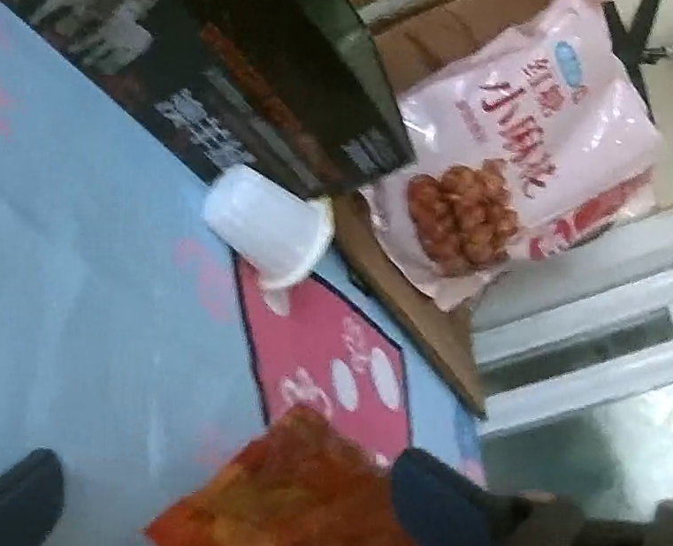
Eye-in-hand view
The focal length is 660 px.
> Distance of the point at (655, 95) relative to the white cup seen at (270, 225), in centimetres? Digits only.
44.6
> Compare the point at (624, 394) with the black box seen at (202, 35): which one is closer to the camera?
black box seen at (202, 35)
> Where in the image can you see the pink bag?
(521, 142)
> Is there a light-blue cartoon cloth in this image? (yes/no)
Yes.
